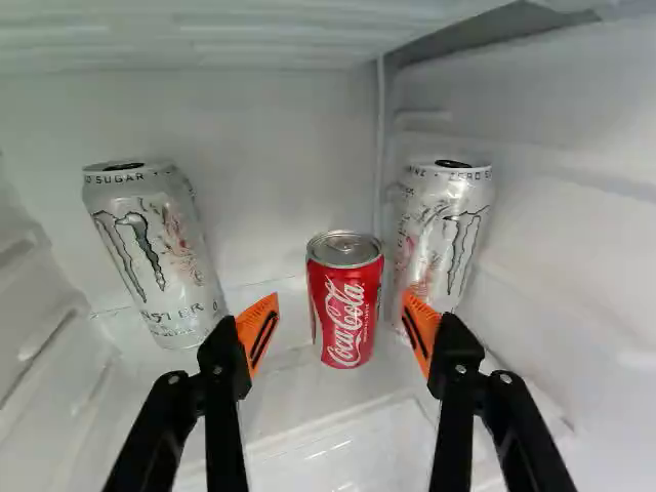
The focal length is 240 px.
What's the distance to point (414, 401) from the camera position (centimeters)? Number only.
33.9

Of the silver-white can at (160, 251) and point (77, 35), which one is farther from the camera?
silver-white can at (160, 251)

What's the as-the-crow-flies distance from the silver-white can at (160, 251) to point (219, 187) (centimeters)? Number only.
11.6

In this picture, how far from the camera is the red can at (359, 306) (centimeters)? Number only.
16.8

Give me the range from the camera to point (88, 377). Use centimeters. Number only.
26.1

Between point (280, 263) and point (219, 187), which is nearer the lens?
point (219, 187)

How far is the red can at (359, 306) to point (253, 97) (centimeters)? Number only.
22.5

